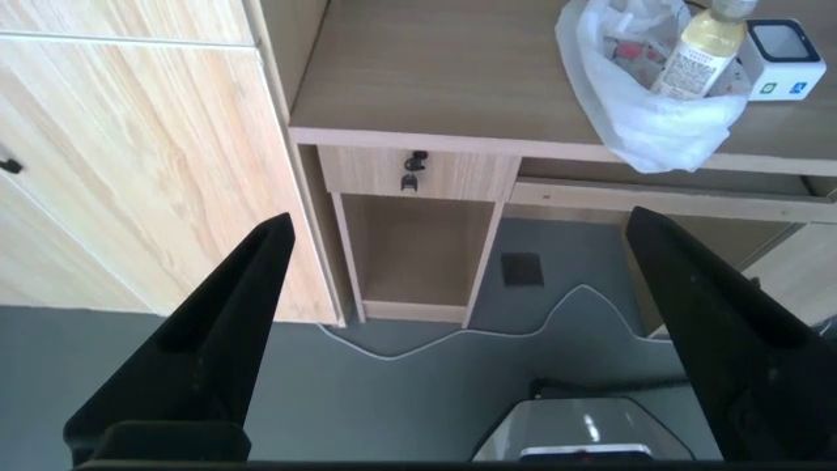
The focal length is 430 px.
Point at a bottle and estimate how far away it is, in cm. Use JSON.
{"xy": [713, 37], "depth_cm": 48.7}
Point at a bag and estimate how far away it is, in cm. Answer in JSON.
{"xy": [617, 34], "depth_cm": 70.3}
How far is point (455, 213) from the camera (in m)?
1.22
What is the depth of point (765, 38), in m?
0.63
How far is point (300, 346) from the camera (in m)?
1.13
